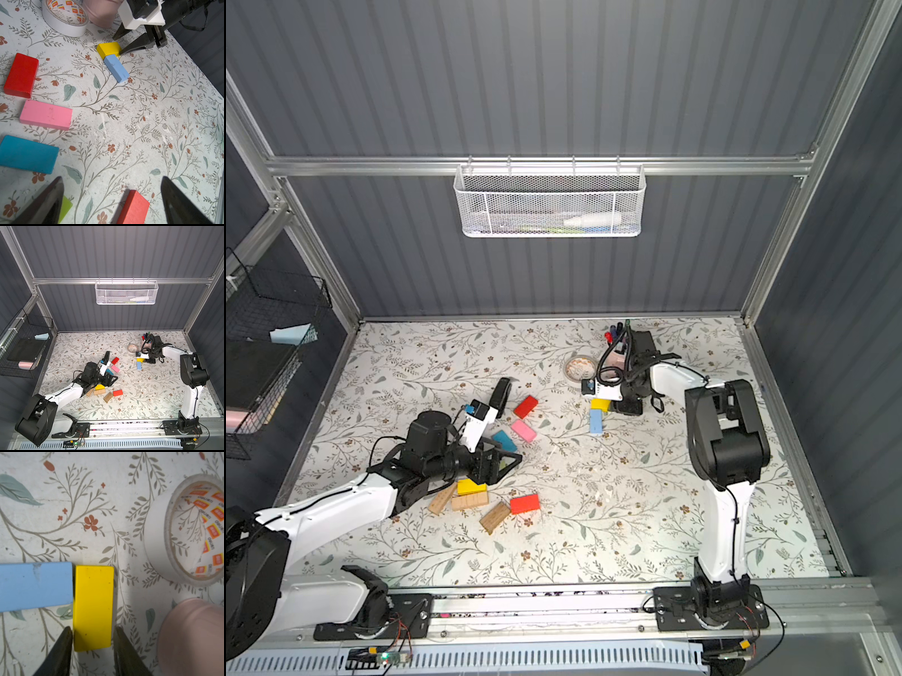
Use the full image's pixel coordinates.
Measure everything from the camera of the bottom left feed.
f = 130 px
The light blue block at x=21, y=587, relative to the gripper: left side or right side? left
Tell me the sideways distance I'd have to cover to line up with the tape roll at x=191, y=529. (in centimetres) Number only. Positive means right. 11
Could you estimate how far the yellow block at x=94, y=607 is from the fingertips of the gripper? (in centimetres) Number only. 2
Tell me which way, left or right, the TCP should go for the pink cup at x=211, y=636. right
